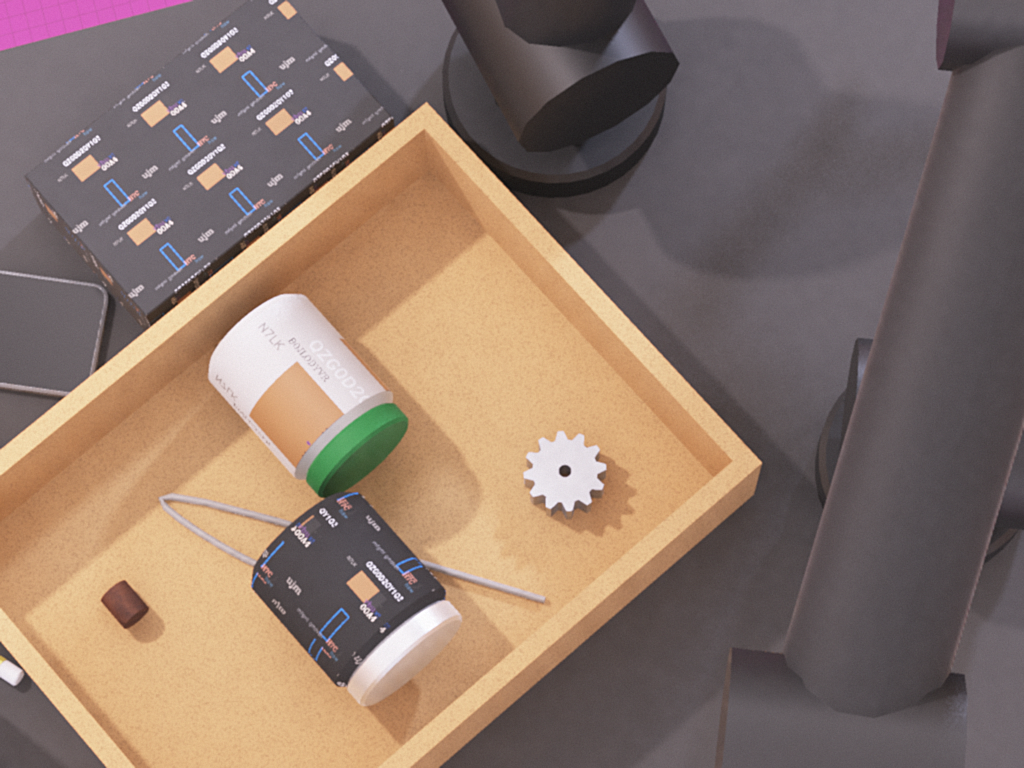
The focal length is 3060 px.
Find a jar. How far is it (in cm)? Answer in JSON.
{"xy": [307, 394], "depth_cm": 179.6}
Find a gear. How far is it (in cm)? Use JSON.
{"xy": [559, 464], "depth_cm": 183.9}
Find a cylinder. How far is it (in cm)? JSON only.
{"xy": [124, 604], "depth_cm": 182.1}
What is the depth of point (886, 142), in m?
1.920
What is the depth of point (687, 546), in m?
1.832
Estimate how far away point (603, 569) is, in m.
1.843
